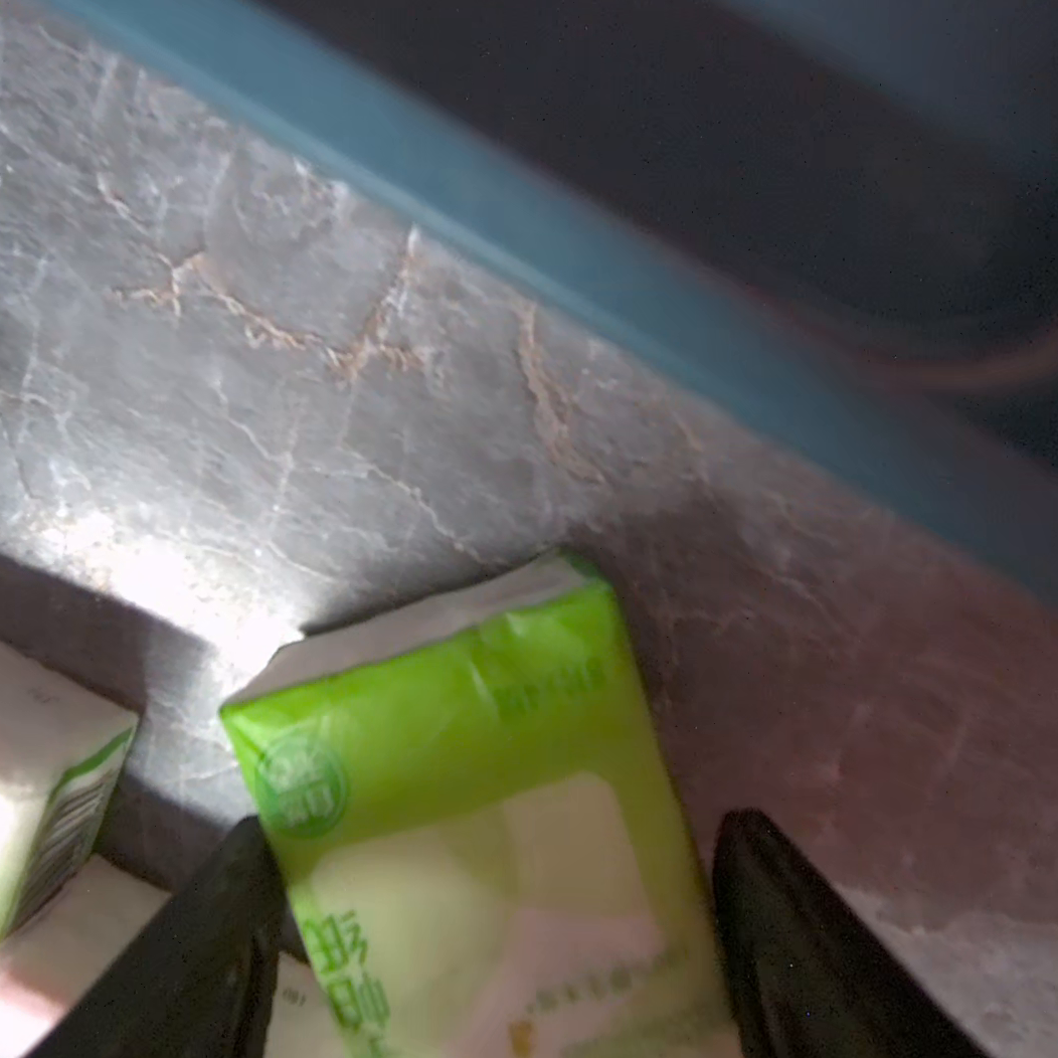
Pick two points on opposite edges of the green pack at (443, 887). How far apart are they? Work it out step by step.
Physical size: about 5.1 cm
Endpoints: (297, 938), (681, 807)
Apparent size = sqrt((681 - 297)^2 + (938 - 807)^2) = 406 px
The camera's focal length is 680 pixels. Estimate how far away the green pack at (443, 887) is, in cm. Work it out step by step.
Distance from the camera = focal length * physical size / apparent size = 680 * 5.1 / 406 = 8.5 cm
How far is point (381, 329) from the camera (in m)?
0.106
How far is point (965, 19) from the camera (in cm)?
9.0
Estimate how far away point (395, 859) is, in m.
0.084
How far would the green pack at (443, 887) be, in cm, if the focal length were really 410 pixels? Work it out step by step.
Distance from the camera = focal length * physical size / apparent size = 410 * 5.1 / 406 = 5.2 cm
